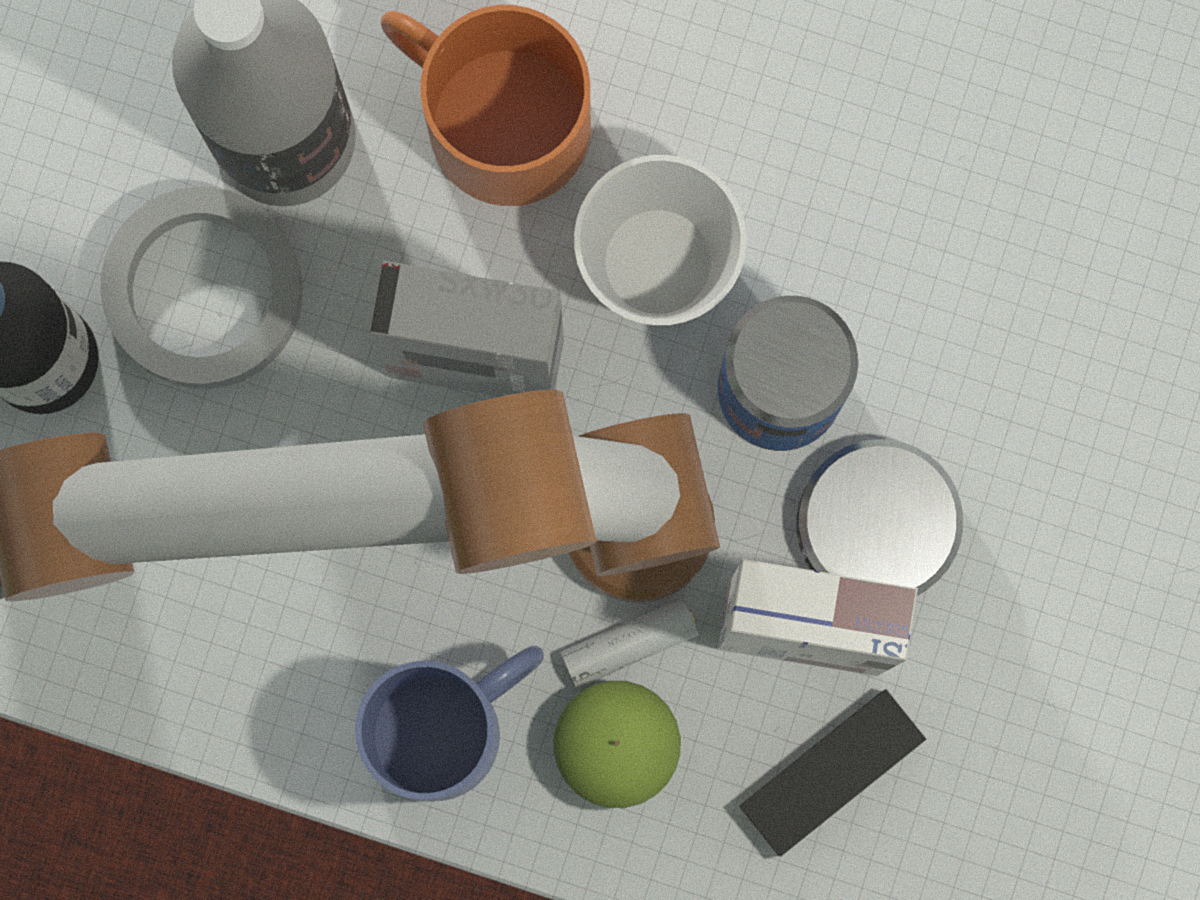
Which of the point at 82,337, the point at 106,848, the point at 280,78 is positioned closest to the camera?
the point at 280,78

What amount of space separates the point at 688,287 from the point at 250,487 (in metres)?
0.421

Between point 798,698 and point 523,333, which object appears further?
point 798,698

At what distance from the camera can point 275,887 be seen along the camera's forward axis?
8.832ft

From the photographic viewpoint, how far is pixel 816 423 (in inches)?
71.23

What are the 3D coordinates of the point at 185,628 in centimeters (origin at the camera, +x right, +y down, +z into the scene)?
(-21.7, 9.3, 191.3)

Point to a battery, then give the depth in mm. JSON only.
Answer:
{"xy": [629, 643], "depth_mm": 1892}

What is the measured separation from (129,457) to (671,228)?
0.310m

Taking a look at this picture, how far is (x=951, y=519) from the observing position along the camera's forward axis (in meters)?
1.884

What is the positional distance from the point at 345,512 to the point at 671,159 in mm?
389

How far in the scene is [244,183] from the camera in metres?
1.887

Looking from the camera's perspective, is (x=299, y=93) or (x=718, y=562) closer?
(x=299, y=93)

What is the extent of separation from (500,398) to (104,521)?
0.220 meters

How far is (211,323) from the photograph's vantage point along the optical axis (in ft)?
6.331

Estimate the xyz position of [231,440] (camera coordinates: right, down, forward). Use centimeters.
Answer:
(-19.4, -0.5, 192.3)

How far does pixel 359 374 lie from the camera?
1.927 m

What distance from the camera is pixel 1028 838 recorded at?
1.902 meters

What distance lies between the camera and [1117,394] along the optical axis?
75.84 inches

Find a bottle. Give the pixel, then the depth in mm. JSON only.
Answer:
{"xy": [265, 97], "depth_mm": 1723}
